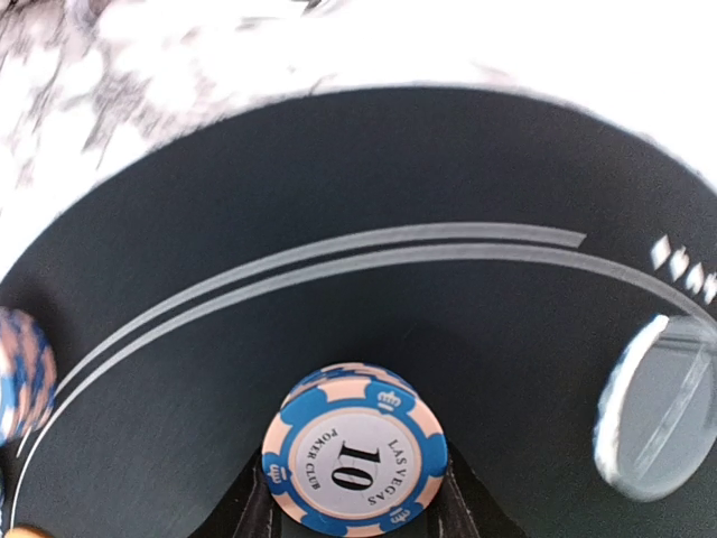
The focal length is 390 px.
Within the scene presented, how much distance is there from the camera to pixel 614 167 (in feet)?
0.339

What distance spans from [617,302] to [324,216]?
93mm

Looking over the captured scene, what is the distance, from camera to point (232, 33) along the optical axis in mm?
108

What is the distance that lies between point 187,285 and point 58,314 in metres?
0.049

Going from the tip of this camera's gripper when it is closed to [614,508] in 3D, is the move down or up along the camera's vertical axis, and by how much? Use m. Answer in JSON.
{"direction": "down", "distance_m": 0.032}

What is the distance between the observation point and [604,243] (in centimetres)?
10.1

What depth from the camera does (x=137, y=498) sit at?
0.093 metres

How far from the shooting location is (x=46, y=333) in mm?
97

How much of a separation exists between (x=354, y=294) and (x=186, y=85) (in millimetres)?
83

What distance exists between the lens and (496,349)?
9.8cm

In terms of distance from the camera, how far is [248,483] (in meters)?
0.072

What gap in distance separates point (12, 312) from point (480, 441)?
0.504ft

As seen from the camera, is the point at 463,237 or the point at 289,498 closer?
the point at 289,498

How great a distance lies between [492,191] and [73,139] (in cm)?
13.7

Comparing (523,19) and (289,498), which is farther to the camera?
(523,19)

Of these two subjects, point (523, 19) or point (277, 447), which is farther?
point (523, 19)

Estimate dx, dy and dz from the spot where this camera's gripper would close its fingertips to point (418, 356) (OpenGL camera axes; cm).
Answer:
(1.7, 2.8, -0.4)

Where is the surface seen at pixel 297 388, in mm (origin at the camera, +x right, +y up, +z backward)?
(-11, -27, -81)

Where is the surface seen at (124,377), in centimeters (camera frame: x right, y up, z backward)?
(-6.5, -3.2, -9.6)

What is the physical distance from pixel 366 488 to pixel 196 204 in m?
0.084

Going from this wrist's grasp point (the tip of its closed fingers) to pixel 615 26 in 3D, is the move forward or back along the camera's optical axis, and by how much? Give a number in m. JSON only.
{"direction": "forward", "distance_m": 0.018}

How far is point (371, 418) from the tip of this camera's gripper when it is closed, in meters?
0.028

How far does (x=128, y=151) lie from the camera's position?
0.341 ft

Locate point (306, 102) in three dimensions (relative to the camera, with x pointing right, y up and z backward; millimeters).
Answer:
(-12, 47, -104)

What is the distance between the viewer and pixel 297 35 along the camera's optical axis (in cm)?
10.8
